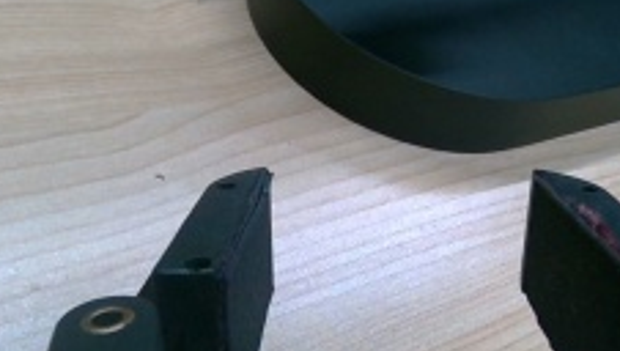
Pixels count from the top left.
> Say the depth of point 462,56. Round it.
10 inches
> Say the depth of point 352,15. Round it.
10 inches
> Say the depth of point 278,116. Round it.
8 inches
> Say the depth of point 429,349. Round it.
7 inches
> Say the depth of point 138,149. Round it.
7 inches
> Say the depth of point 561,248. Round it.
3 inches
